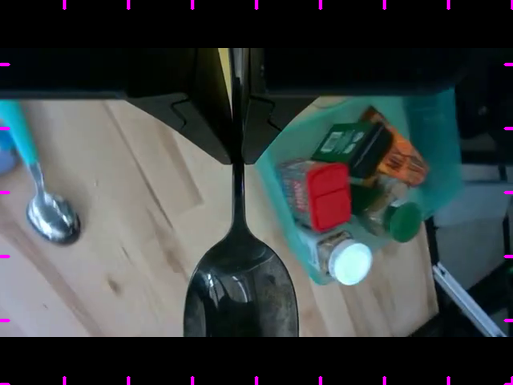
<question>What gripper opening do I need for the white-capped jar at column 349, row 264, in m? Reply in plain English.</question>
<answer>0.052 meters</answer>
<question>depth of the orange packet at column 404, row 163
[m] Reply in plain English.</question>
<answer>It's about 0.360 meters away.</answer>
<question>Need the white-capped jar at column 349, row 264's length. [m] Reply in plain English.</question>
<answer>Looks like 0.081 meters.</answer>
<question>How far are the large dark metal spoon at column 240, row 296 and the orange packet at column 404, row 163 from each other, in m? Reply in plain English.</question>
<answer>Just about 0.345 meters.</answer>
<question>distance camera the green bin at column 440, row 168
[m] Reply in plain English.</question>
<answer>0.361 meters or so.</answer>
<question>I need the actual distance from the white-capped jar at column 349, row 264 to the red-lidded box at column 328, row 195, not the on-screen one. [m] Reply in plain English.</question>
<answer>0.070 meters or so.</answer>
